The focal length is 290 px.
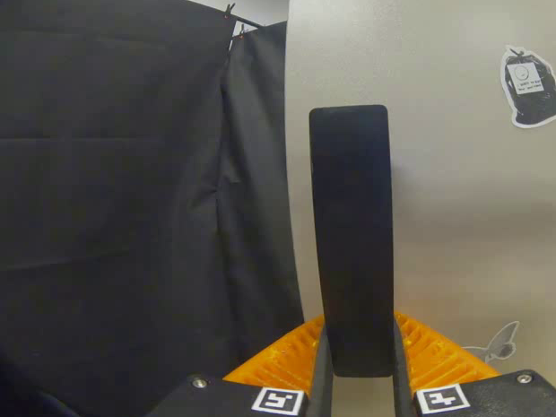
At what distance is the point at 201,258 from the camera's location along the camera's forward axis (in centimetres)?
103.3

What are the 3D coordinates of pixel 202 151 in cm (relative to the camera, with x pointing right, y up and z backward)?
(-29.2, 23.4, -106.1)

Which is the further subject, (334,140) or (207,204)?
(207,204)

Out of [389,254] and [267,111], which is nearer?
[389,254]

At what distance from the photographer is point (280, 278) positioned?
101.5 centimetres

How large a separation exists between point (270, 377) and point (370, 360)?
5.7cm

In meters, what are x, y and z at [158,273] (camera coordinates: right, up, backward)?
(-0.418, -0.249, -0.919)

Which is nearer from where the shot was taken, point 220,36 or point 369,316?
point 369,316

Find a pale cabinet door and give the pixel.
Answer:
(501, 195)

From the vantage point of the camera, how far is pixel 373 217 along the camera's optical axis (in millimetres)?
118

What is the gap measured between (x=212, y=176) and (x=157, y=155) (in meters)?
0.23

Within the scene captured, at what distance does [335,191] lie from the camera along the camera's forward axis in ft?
0.40

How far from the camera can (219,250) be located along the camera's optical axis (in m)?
1.08

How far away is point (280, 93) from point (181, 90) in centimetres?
38.1

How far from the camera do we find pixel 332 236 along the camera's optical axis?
0.409ft

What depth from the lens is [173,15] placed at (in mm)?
880

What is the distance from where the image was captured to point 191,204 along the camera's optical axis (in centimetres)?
102.6

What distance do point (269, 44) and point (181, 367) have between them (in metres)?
1.46
